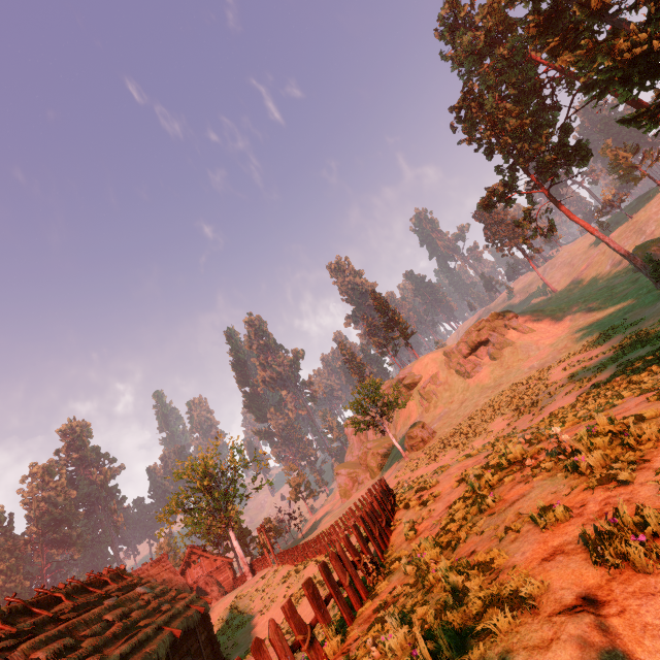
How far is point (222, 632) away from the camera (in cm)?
2645

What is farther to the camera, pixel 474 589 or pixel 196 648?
pixel 196 648

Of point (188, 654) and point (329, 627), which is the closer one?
point (329, 627)

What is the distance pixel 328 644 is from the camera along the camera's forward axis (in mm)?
6543

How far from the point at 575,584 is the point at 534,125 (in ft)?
156

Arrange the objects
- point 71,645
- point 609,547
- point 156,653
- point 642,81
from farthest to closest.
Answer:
point 642,81 > point 156,653 > point 71,645 > point 609,547

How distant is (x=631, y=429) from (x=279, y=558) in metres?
32.2

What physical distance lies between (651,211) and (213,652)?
7787cm

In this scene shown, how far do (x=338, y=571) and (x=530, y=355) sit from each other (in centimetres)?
4005

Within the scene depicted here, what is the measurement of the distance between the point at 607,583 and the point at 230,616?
114 feet

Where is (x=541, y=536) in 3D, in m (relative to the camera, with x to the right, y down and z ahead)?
(3.01, 2.93, 4.68)

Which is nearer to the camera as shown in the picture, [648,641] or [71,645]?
[648,641]

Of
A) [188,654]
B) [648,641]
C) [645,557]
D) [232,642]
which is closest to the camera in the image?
[648,641]

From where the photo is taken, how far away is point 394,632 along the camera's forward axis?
4.89 m

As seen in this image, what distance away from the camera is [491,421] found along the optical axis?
29.7 metres

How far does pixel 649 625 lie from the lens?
9.66 ft

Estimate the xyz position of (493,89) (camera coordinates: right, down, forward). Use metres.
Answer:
(19.19, -28.28, 38.75)

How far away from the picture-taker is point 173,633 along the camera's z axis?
52.0ft

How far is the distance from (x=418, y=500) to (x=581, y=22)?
133ft

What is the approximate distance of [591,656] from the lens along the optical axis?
9.50 ft

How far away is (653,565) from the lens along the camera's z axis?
3443 mm

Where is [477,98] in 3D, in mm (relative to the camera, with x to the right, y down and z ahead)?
(17531, -27427, 39094)

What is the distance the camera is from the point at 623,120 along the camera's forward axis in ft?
86.8
